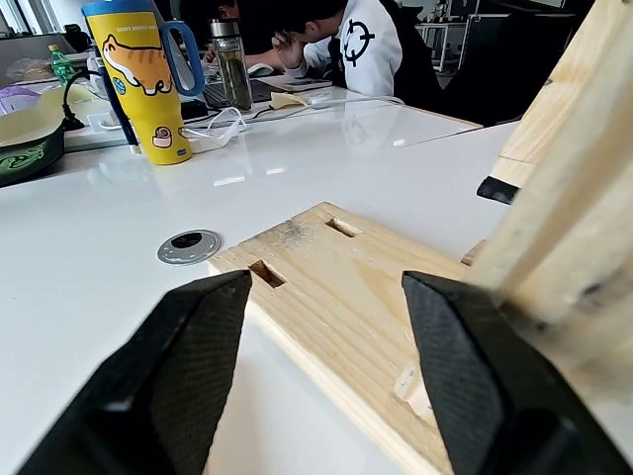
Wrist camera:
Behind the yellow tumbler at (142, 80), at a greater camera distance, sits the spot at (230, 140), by 6 inches.
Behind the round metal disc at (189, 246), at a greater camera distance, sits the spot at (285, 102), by 18 inches.
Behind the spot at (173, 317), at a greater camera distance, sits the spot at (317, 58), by 40 inches.
